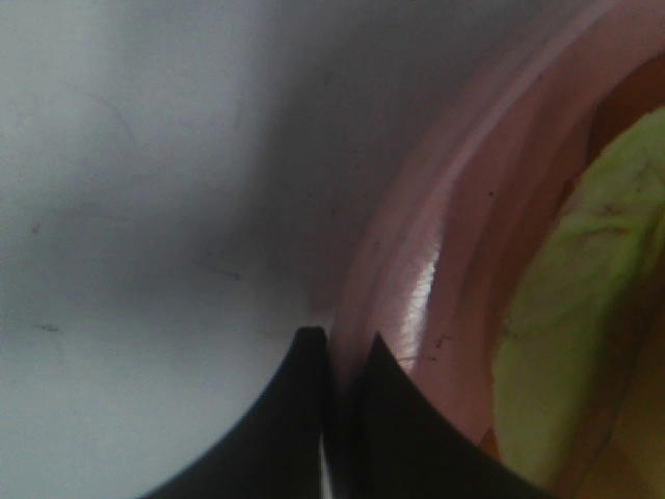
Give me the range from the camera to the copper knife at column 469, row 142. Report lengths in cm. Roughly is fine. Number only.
copper knife not found
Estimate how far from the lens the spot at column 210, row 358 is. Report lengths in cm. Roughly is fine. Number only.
14
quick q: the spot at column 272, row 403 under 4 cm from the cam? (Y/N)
N
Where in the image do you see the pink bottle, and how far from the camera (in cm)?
no pink bottle in view
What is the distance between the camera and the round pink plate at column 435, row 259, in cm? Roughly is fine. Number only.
11
